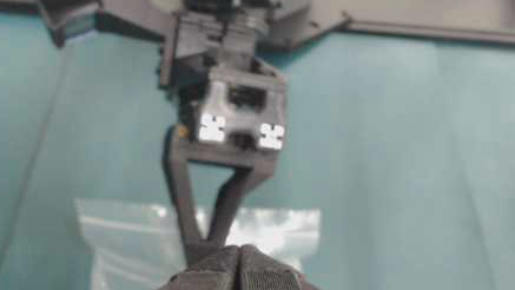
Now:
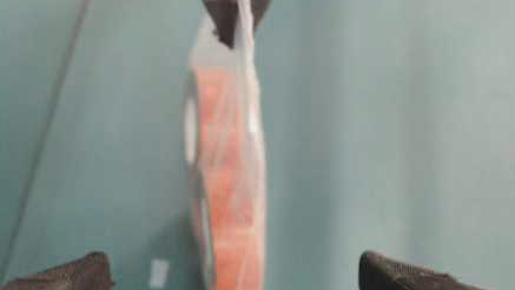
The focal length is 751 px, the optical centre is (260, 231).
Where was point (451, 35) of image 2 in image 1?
[386, 154]
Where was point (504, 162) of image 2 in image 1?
[442, 271]
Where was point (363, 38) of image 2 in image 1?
[303, 160]
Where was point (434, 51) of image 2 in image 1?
[370, 169]
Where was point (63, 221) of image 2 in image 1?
out of view
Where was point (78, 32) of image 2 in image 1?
[30, 165]
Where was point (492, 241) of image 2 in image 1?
out of view
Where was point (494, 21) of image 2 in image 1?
[425, 139]
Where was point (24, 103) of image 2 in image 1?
out of view
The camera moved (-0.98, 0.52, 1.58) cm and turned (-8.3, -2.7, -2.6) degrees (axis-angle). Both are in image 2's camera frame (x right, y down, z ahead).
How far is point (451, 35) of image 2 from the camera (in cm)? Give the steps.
Match in image 1: (386, 154)
Lens distortion: small
Without the rotation = (386, 154) rotated by (8.3, 2.7, 2.6) degrees = (432, 47)
Disparity in x = 432 - 451 = -19 px
Pixels from centre = 432 - 260 = 172 px
Depth = (focal length * move right - pixels from centre * move ahead) / disparity = (751 * (-0.98) - 172 * 1.58) / (-19) = (-735.98 - 271.76) / (-19) = -1007.74 / (-19) = 53.0 cm
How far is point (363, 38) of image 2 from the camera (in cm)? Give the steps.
Match in image 1: (303, 160)
Lens distortion: small
Without the rotation = (303, 160) rotated by (8.3, 2.7, 2.6) degrees = (346, 50)
Disparity in x = 346 - 363 = -17 px
Pixels from centre = 346 - 260 = 86 px
Depth = (focal length * move right - pixels from centre * move ahead) / disparity = (751 * (-0.98) - 86 * 1.58) / (-17) = (-735.98 - 135.88) / (-17) = -871.86 / (-17) = 51.3 cm
